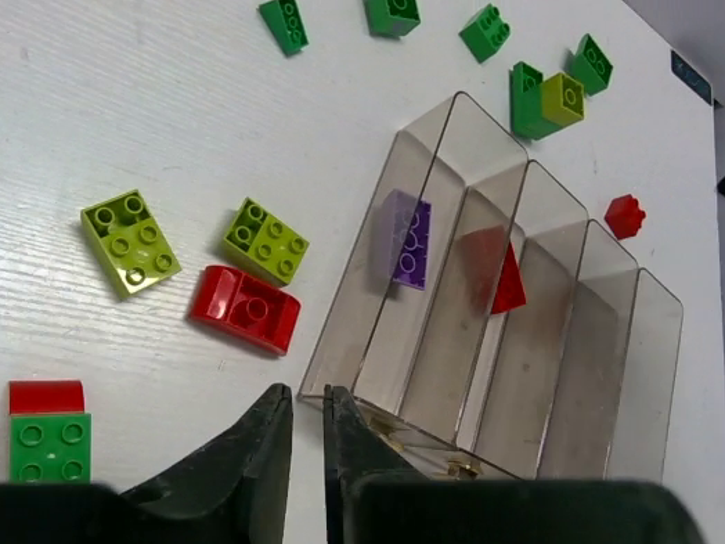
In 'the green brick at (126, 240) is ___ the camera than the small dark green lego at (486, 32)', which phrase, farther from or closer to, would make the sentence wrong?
Farther from
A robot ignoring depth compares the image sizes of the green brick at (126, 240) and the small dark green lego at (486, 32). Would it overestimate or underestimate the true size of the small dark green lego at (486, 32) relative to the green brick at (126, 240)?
Underestimate
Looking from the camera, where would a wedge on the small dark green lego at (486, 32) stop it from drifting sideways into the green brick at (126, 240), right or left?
Left
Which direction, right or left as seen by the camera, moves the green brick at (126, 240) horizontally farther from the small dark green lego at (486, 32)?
Left
